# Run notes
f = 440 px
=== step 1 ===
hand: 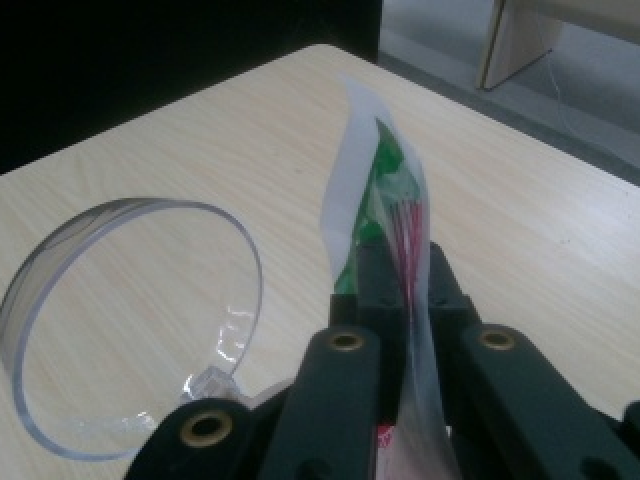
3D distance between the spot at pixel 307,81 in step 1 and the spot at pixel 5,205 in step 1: 32 centimetres
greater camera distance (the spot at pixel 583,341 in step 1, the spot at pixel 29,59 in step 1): the spot at pixel 29,59 in step 1
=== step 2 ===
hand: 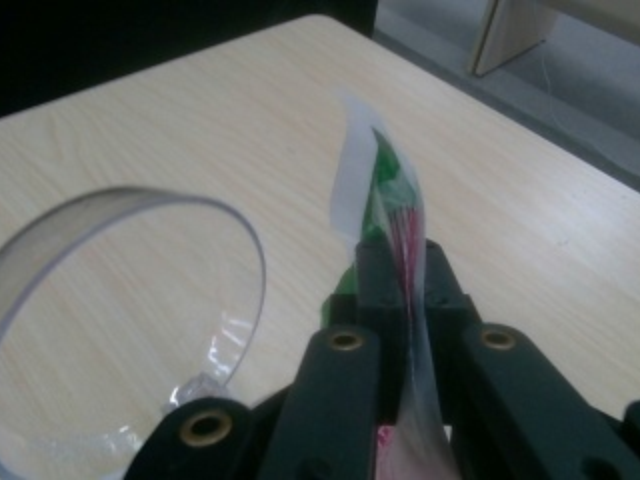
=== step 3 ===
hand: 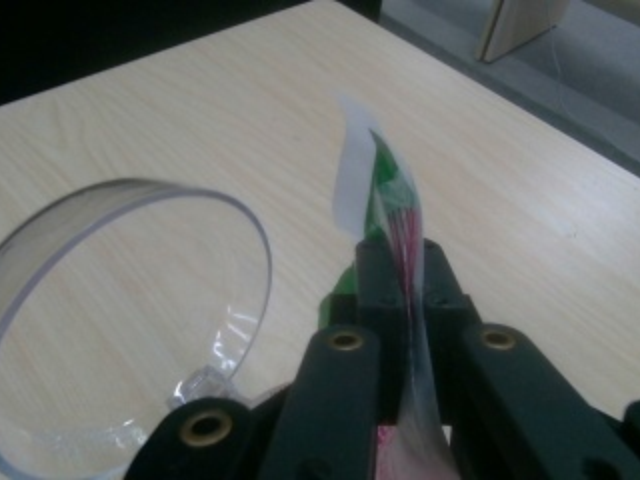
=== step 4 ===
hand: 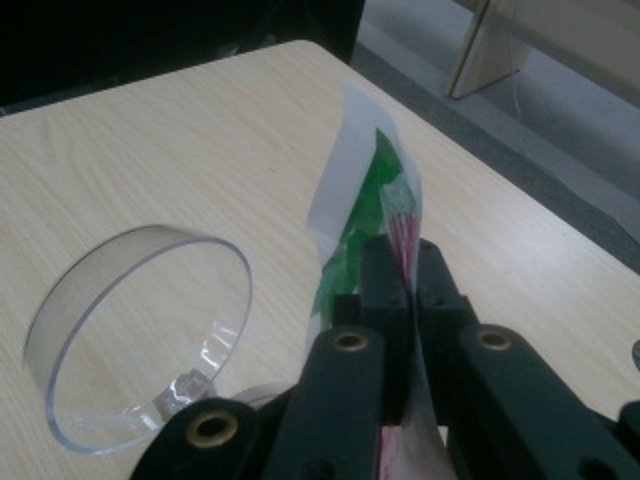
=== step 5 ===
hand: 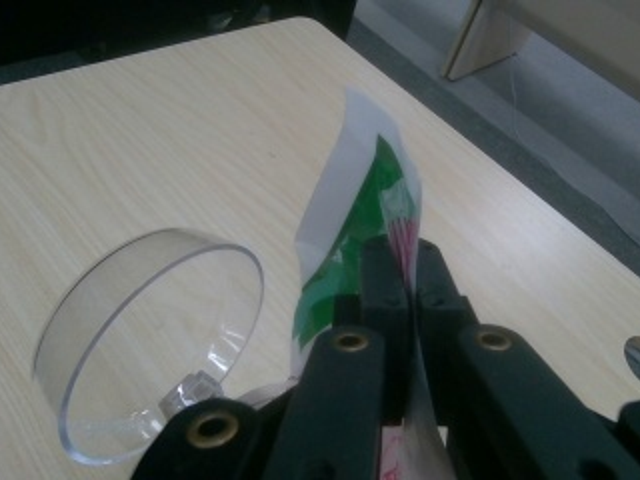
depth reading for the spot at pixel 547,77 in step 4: 199 centimetres
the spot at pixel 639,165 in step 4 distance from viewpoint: 166 centimetres
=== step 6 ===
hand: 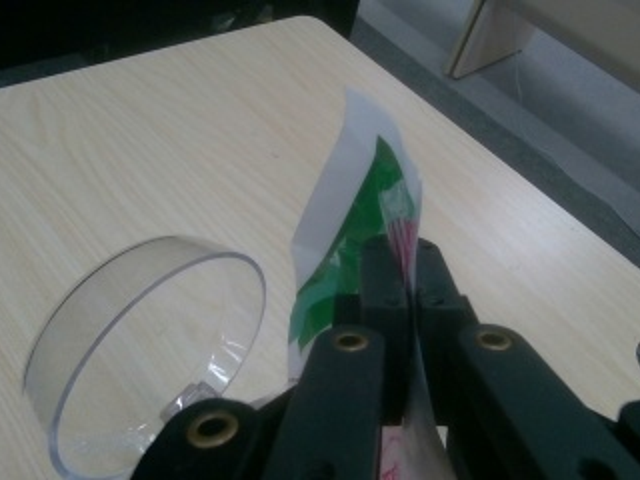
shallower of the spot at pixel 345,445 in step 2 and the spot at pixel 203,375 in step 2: the spot at pixel 345,445 in step 2
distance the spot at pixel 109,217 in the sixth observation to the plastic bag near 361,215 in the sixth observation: 26 centimetres
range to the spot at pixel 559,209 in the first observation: 36 centimetres
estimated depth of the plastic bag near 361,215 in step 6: 13 centimetres
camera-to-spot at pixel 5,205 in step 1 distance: 39 centimetres
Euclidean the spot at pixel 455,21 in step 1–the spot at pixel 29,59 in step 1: 198 centimetres
